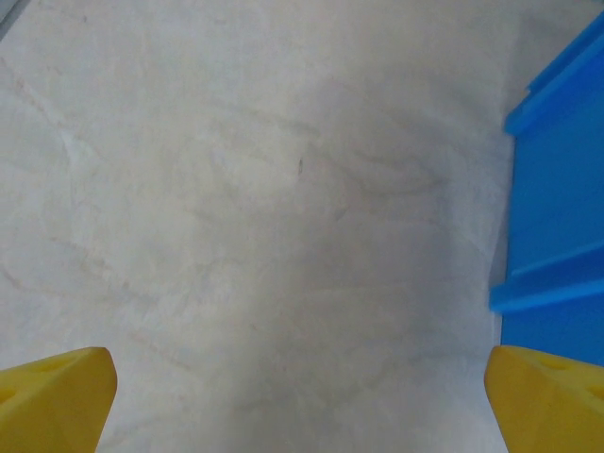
- Estimate the left/right move needed to align the gripper with the blue bin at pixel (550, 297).
- Right 121 millimeters.
- Quick check: fingertips to the blue bin, along the approach axis, how far?
- 74 millimeters.
